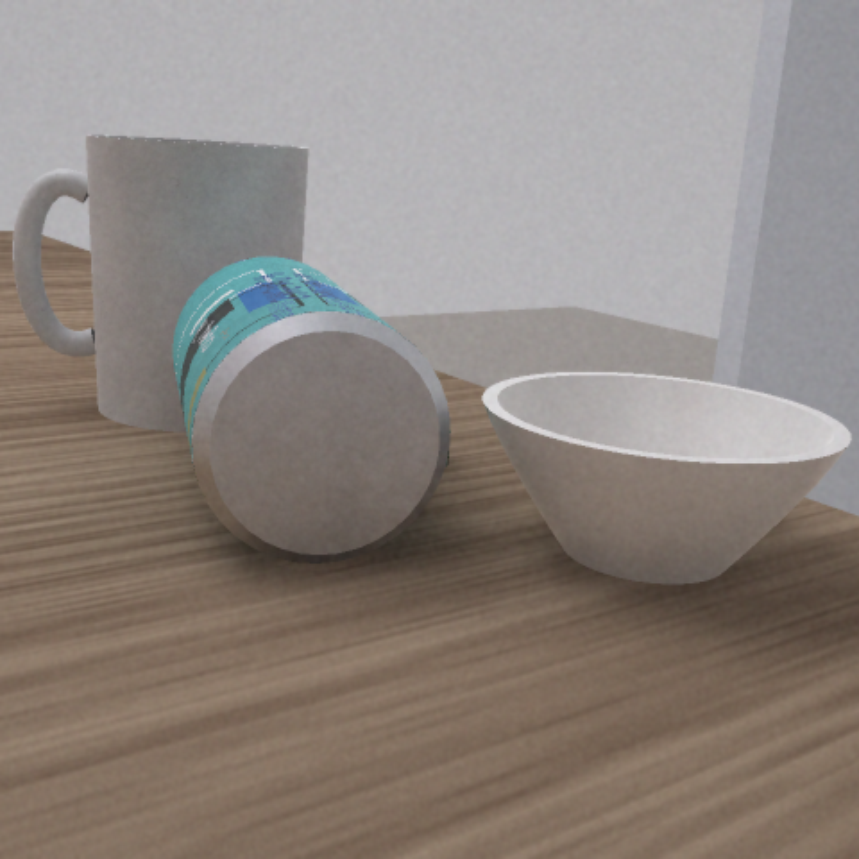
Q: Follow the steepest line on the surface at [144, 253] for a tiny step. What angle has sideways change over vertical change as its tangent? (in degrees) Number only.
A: 2
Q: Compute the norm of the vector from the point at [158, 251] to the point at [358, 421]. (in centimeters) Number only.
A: 14
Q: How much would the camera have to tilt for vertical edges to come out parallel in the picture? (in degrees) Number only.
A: 15
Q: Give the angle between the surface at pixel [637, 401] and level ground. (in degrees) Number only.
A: 62
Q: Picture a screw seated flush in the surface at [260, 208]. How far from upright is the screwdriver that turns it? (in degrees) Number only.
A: 89
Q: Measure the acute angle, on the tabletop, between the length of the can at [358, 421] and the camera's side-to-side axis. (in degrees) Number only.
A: 75
